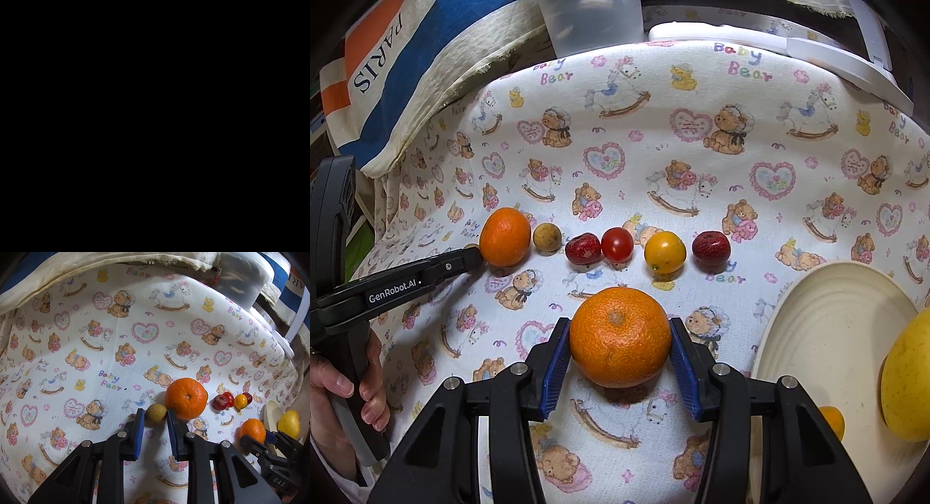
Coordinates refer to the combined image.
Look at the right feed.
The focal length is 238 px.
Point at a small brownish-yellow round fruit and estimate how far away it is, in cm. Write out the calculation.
Location: (548, 237)
Edge pixels: (532, 238), (562, 238)
Apparent size = 562 - 532 = 30 px
Real size ~ 2.4 cm
Depth = focal length * real size / apparent size = 238 * 2.4 / 30 = 19.0 cm
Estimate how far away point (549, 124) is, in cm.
16.6
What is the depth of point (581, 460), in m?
0.09
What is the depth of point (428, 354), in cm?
13.5
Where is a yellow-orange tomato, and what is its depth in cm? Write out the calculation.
Location: (665, 252)
Edge pixels: (652, 236), (677, 270)
Apparent size = sqrt((677 - 652)**2 + (270 - 236)**2) = 42 px
Real size ~ 2.8 cm
Depth = focal length * real size / apparent size = 238 * 2.8 / 42 = 15.9 cm
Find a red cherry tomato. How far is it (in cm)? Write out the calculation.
Location: (617, 243)
Edge pixels: (617, 227), (617, 263)
Apparent size = 263 - 227 = 36 px
Real size ~ 2.6 cm
Depth = focal length * real size / apparent size = 238 * 2.6 / 36 = 17.2 cm
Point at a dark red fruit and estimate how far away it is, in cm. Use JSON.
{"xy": [582, 248], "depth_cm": 16.3}
